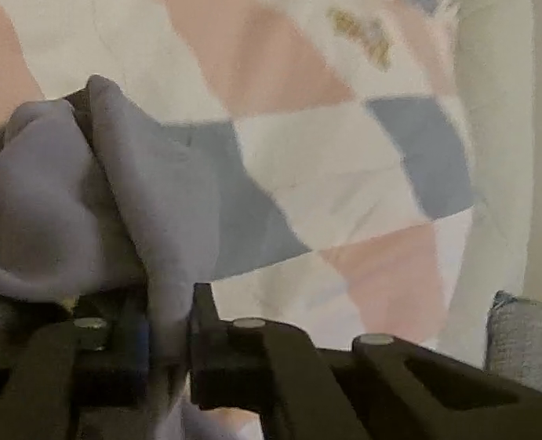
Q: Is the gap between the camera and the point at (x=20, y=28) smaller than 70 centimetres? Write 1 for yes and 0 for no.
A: 1
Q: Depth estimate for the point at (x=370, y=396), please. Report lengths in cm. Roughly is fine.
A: Maybe 9 centimetres.
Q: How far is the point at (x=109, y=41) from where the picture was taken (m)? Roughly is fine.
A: 0.34 metres.
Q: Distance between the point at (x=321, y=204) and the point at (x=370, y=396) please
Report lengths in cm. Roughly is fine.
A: Approximately 38 centimetres.
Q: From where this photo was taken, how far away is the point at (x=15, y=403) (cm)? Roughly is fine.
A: Roughly 7 centimetres.
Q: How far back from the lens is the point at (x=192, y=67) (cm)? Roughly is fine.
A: The point at (x=192, y=67) sits about 39 centimetres away.
